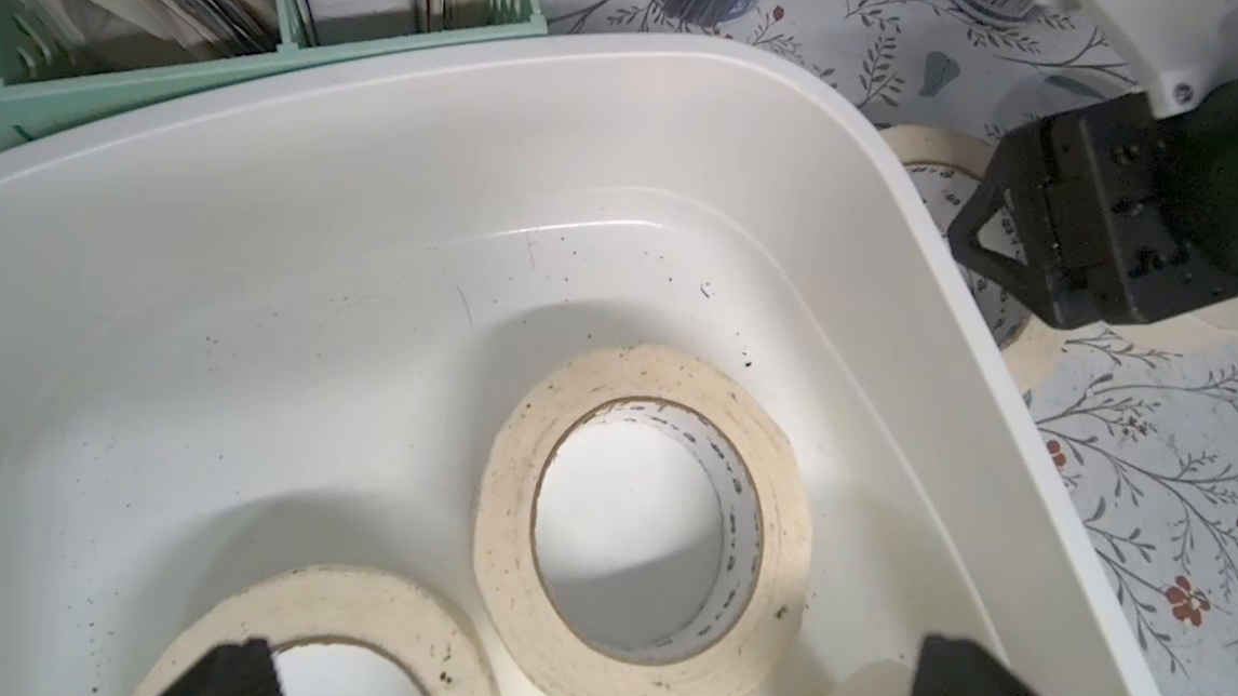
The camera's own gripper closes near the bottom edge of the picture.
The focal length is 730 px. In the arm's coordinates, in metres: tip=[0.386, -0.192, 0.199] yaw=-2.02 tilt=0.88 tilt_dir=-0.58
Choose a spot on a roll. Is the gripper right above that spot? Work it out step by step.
Roll: at (669, 683)
Where the gripper would land: (512, 631)
Offset right in the picture ≈ 0.050 m
Offset up in the picture ≈ -0.014 m
Picture right, in the arm's axes = (cos(yaw), sin(yaw)) = (cos(-2.02), sin(-2.02)) = (-0.434, -0.901)
Picture up, in the arm's axes = (-sin(yaw), cos(yaw)) = (0.901, -0.434)
Move = offset right * picture right + offset up * picture up = 0.050 * (-0.434, -0.901) + (-0.014) * (0.901, -0.434) = (-0.034, -0.039) m
New position = tip + move = (0.386, -0.192) + (-0.034, -0.039) = (0.352, -0.231) m
Length of the move = sqrt((-0.034)^2 + (-0.039)^2) = 0.052 m
Lined up (within 0.02 m)? 0.052 >= 0.02, so no
